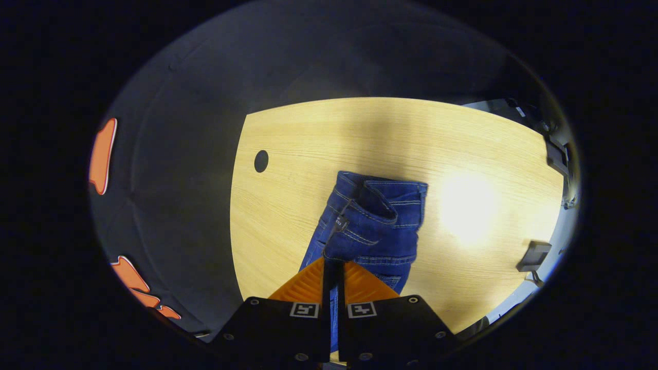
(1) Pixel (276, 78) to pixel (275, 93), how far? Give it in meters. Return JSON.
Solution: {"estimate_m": 0.060}
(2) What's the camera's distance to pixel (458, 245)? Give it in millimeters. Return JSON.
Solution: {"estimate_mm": 157}
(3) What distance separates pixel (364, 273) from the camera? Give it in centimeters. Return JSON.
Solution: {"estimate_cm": 11.0}
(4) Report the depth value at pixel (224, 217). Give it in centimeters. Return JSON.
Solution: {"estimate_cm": 43.3}
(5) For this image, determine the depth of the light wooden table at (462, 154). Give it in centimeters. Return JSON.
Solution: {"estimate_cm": 16.1}
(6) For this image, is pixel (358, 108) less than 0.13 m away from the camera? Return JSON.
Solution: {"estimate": false}
